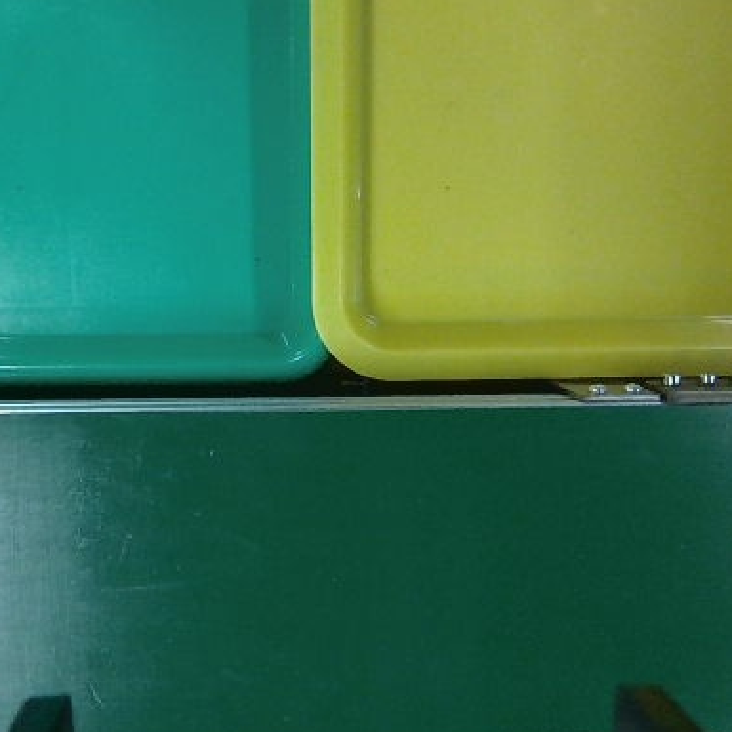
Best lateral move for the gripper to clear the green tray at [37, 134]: right.
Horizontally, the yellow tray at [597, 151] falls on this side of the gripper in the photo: right
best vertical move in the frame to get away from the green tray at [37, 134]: down
